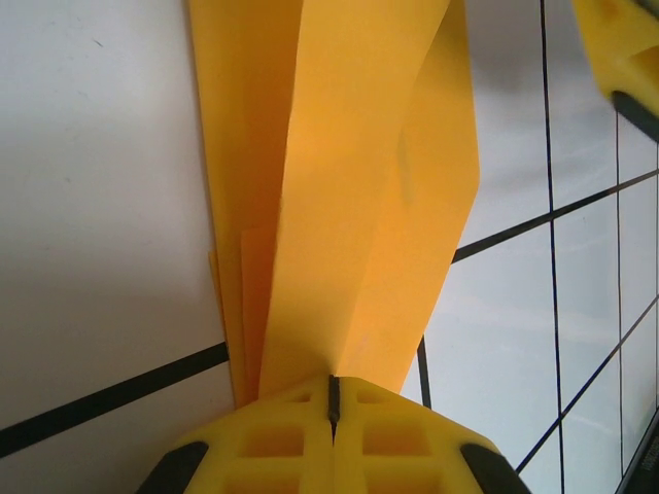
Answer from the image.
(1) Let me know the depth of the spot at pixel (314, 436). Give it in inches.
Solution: 2.6
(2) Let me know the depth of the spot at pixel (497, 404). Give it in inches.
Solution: 6.1
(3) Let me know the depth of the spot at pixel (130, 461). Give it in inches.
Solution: 2.7
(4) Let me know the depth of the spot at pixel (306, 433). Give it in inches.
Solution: 2.7
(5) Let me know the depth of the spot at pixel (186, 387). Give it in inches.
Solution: 3.0
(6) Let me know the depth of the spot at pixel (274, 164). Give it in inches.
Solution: 3.2
